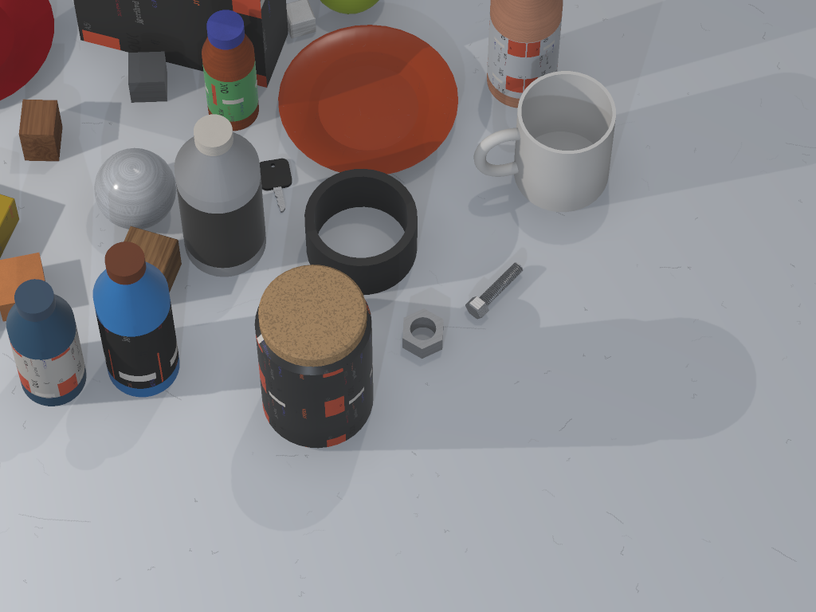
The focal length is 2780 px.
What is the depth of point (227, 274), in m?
2.262
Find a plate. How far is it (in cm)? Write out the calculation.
Pixel: (368, 100)
Endpoints: (279, 94), (457, 103)
Apparent size = sqrt((457 - 279)^2 + (103 - 94)^2) = 178 px
Actual size: about 15.0 cm
Depth = focal length * actual size / apparent size = 2780 * 15.0 / 178 = 234.3 cm
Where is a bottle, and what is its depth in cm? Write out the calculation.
Pixel: (45, 344)
Endpoints: (12, 350), (77, 334)
Apparent size = sqrt((77 - 12)^2 + (350 - 334)^2) = 67 px
Actual size: about 5.2 cm
Depth = focal length * actual size / apparent size = 2780 * 5.2 / 67 = 215.8 cm
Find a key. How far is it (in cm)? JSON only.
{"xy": [276, 178], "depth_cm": 230.6}
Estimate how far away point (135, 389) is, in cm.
220.1
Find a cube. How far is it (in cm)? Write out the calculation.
Pixel: (147, 76)
Endpoints: (147, 52), (147, 101)
Apparent size = 101 - 52 = 49 px
Actual size: about 4.2 cm
Depth = focal length * actual size / apparent size = 2780 * 4.2 / 49 = 238.3 cm
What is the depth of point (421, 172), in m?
2.313
